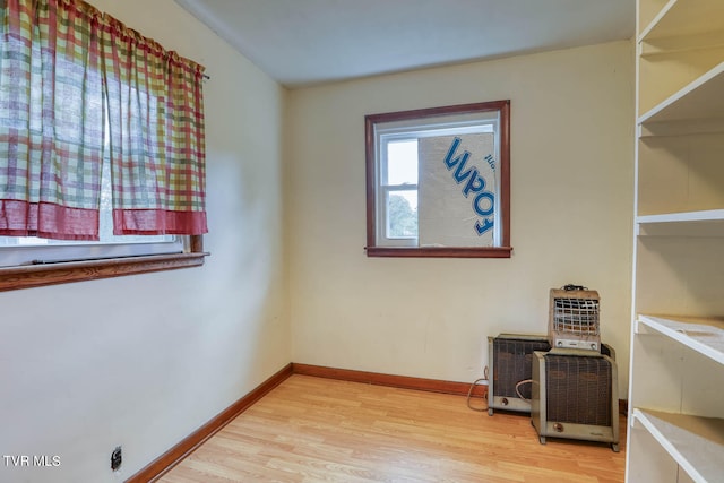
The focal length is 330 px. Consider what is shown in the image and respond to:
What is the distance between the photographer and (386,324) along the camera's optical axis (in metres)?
2.56

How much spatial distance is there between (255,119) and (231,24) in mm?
600

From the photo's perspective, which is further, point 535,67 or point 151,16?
point 535,67

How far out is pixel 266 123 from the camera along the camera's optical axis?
247cm

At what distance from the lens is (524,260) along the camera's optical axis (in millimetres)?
2250

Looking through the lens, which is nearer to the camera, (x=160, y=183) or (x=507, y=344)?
(x=160, y=183)

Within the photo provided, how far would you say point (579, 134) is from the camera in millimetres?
2125

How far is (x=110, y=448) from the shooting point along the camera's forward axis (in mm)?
1389

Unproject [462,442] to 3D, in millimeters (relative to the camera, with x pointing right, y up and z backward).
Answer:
(564, -1134, -1841)

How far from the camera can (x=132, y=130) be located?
144cm

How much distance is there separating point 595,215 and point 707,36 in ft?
4.33

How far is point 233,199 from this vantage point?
6.98 ft

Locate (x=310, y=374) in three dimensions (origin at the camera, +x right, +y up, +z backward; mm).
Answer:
(-433, -1123, -2750)

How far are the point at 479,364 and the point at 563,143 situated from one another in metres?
1.63

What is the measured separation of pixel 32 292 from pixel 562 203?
272 cm

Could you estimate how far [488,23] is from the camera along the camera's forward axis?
1849mm

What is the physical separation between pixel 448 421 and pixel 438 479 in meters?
0.51

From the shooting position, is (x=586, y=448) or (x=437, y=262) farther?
(x=437, y=262)

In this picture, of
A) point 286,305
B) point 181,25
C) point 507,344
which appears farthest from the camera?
point 286,305

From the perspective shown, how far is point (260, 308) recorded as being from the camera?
2.42 m

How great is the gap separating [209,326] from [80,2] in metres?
1.57

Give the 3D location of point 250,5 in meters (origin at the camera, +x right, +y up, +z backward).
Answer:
(-0.58, 1.22, -1.69)

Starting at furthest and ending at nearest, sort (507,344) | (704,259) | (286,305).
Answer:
(286,305), (507,344), (704,259)
